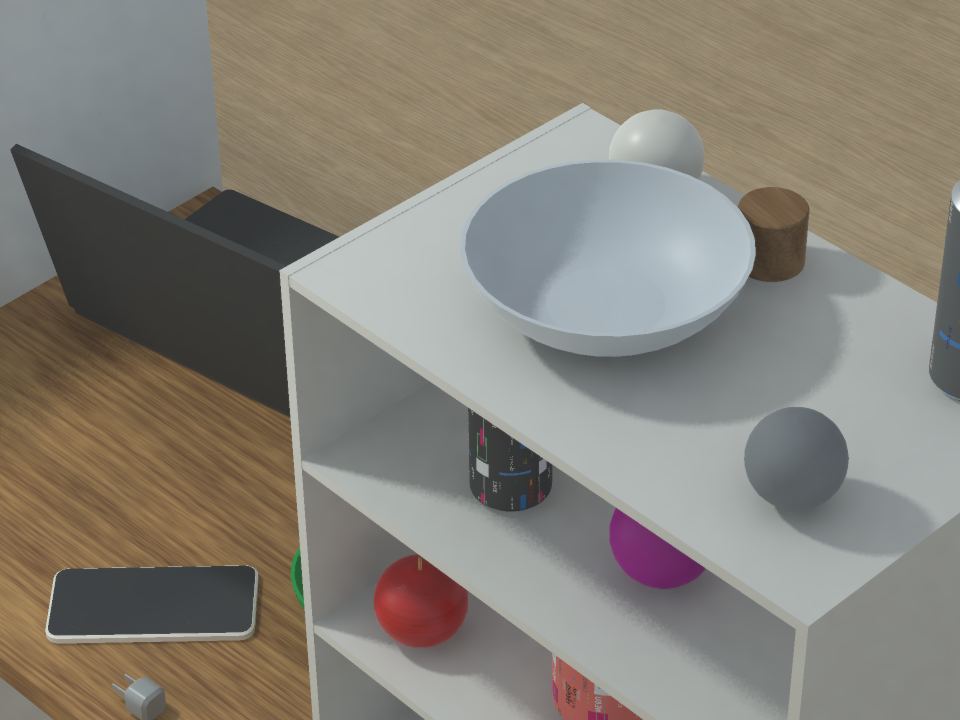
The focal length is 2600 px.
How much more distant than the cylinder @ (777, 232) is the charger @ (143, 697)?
1 ft

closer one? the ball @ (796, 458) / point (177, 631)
The ball @ (796, 458)

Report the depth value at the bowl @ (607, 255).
5 ft

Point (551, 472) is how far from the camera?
5 ft

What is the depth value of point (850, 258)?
5 ft

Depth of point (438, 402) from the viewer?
6 ft

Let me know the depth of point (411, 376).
6 ft

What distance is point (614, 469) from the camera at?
5 ft

